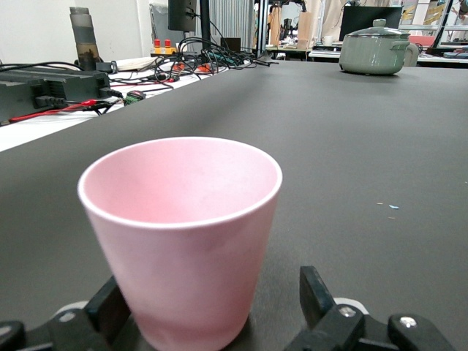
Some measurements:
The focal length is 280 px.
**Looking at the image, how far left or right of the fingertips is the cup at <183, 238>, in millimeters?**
left 4 mm

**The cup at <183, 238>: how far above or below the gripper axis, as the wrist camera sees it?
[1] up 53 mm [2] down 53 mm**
1

